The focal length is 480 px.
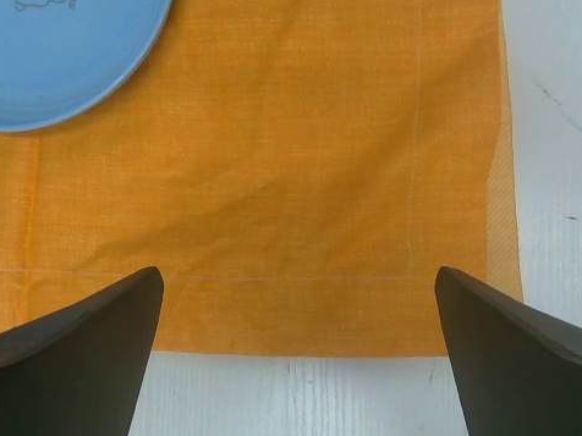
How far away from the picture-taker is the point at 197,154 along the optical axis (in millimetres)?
289

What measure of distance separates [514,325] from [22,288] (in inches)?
11.50

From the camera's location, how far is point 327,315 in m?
0.278

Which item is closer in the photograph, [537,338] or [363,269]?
[537,338]

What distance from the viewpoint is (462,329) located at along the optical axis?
0.412 ft

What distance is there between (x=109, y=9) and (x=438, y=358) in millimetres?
290

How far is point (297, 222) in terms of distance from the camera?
28.0 centimetres

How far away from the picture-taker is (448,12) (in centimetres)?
27.4

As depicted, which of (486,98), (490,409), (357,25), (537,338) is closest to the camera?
(537,338)

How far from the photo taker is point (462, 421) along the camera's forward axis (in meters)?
0.270

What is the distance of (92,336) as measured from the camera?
0.103 meters

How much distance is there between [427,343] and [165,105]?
210 millimetres

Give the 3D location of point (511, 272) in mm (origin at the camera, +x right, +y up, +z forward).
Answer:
(126, -31, 269)

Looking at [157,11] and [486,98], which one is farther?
[157,11]

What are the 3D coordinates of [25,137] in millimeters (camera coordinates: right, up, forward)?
(-167, 51, 300)

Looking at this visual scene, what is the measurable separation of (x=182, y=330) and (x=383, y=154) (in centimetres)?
15.7

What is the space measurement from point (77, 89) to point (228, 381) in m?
0.201

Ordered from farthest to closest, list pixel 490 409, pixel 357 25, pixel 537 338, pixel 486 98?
pixel 357 25 → pixel 486 98 → pixel 490 409 → pixel 537 338

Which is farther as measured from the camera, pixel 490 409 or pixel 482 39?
pixel 482 39

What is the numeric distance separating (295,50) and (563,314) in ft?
0.715

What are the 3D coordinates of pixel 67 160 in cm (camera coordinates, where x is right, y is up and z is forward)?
(-13.8, 3.6, 29.6)

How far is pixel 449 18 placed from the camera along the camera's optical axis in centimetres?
27.4

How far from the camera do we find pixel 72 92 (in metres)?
0.295
